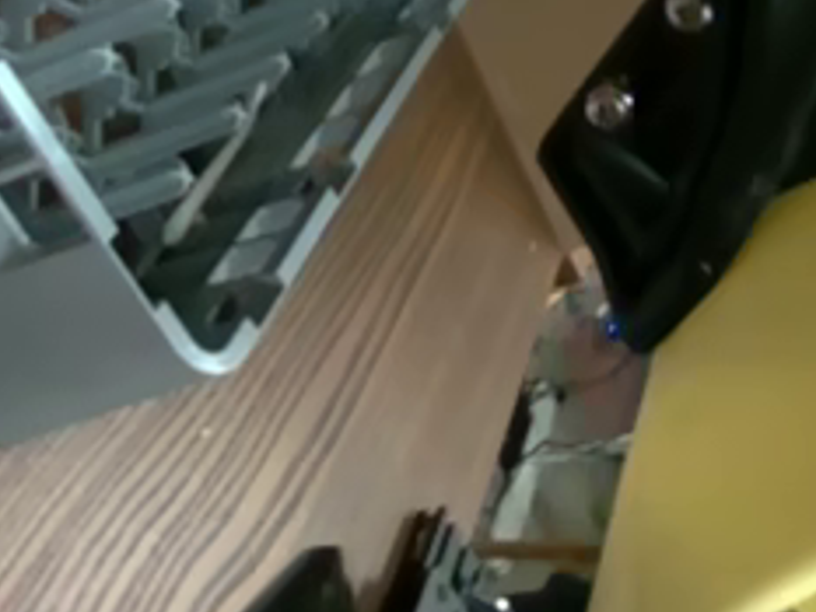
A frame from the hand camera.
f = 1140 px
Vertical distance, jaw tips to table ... 313 mm
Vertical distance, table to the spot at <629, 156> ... 311 mm
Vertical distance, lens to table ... 358 mm
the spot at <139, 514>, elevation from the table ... 0 mm
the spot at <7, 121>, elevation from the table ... 88 mm
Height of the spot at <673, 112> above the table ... 318 mm
